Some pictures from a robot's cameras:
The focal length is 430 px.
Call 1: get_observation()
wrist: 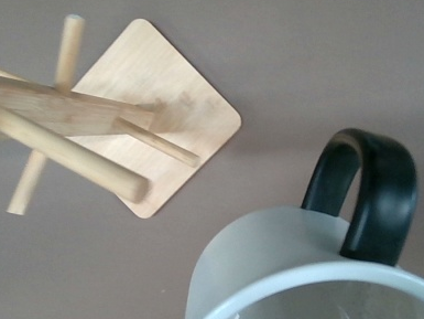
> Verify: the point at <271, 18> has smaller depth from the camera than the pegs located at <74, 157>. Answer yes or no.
no
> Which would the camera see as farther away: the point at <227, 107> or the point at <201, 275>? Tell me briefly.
Looks like the point at <227, 107>.
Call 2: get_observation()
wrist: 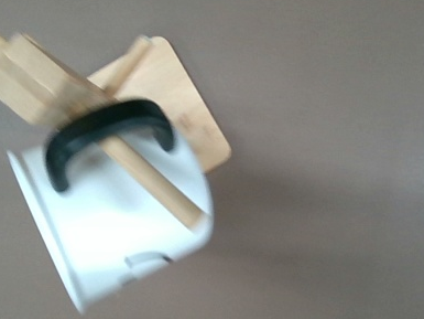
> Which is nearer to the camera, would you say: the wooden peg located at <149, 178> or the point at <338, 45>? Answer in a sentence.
That would be the wooden peg located at <149, 178>.
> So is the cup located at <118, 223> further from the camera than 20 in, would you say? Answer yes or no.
no
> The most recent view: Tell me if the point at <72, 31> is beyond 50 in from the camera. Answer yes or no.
no
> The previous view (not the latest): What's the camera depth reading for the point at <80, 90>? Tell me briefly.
18.9 in from the camera.
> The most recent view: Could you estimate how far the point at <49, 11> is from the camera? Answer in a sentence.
Its depth is about 19.8 in.
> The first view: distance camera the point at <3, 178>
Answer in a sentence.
The camera is 19.8 in from the point at <3, 178>.
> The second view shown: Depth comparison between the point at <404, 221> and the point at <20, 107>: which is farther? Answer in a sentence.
The point at <404, 221> is the farther one.
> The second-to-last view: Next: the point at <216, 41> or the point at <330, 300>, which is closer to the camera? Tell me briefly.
Should be the point at <330, 300>.
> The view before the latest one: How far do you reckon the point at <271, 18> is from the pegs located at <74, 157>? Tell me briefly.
Around 14.0 in, point to point.
